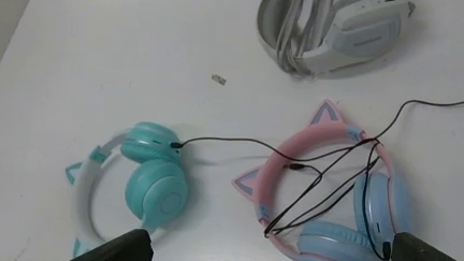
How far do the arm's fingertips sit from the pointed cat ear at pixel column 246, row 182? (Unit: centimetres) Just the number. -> 41.3
